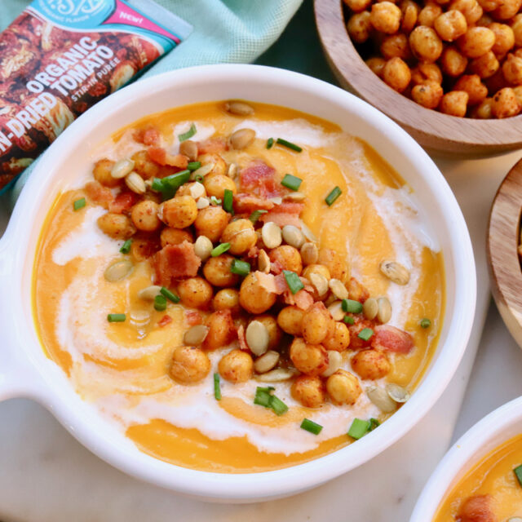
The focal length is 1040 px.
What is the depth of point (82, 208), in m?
0.301
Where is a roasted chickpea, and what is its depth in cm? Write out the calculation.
Location: (189, 364)
Edges: (170, 369), (210, 360)
Size in pixels = √((210 − 170)² + (369 − 360)²) = 41 px
Physical size ≈ 1.1 cm
Distance from the camera = focal length × physical size ÷ size in pixels = 1040 × 1.1 ÷ 41 = 27.9 cm
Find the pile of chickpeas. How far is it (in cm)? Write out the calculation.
Location: (244, 295)
Edges: (99, 161), (381, 398)
Size in pixels = √((381 − 99)² + (398 − 161)²) = 368 px
Physical size ≈ 10.3 cm
Distance from the camera = focal length × physical size ÷ size in pixels = 1040 × 10.3 ÷ 368 = 29.1 cm
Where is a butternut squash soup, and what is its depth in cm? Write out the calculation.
Location: (239, 286)
Edges: (37, 257), (441, 316)
Size in pixels = √((441 − 37)² + (316 − 257)²) = 408 px
Physical size ≈ 11.4 cm
Distance from the camera = focal length × physical size ÷ size in pixels = 1040 × 11.4 ÷ 408 = 29.1 cm
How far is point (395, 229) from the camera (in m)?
0.303
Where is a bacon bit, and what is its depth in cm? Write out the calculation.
Location: (175, 263)
Edges: (156, 273), (194, 254)
Size in pixels = √((194 − 156)² + (273 − 254)²) = 42 px
Physical size ≈ 1.2 cm
Distance from the camera = focal length × physical size ÷ size in pixels = 1040 × 1.2 ÷ 42 = 29.7 cm
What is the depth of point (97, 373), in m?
0.281
